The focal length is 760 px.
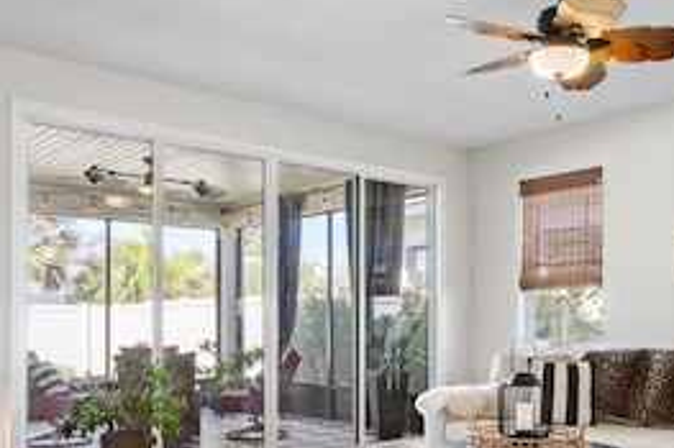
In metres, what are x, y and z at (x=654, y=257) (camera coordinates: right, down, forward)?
(2.28, 0.25, 5.34)

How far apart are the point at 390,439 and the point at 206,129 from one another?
113 inches

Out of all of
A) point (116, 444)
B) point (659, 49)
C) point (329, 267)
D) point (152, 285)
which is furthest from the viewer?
point (329, 267)

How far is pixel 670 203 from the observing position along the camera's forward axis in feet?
17.4

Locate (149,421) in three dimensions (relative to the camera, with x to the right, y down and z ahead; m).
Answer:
(-1.08, 1.16, 4.36)

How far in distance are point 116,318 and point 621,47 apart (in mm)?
3371

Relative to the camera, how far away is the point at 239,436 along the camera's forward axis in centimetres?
545

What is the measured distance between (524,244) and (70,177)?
356cm

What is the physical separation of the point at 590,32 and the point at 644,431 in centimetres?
226

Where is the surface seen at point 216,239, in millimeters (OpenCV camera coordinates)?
(-837, 138, 5494)

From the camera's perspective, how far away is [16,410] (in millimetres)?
4403

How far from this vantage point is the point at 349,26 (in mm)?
4247

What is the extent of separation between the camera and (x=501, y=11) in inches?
157

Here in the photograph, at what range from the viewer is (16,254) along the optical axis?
4.55 m

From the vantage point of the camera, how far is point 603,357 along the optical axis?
4.77m

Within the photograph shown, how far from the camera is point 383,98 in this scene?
5507mm

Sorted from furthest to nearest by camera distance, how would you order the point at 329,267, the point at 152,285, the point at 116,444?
1. the point at 329,267
2. the point at 152,285
3. the point at 116,444

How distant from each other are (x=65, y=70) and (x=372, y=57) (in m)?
1.85

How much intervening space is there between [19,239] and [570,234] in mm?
3941

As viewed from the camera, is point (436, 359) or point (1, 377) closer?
point (1, 377)

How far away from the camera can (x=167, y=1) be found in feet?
13.1

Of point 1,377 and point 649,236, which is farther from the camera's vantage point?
point 649,236

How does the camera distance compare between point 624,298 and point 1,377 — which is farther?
point 624,298
